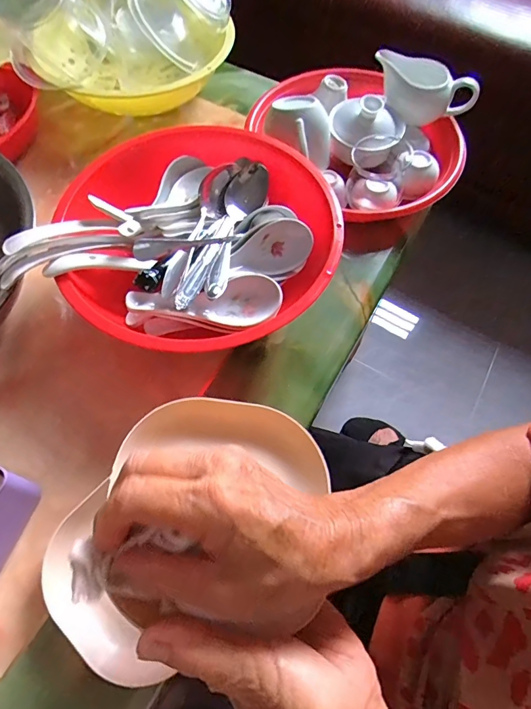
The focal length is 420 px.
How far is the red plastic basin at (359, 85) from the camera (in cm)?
47.6
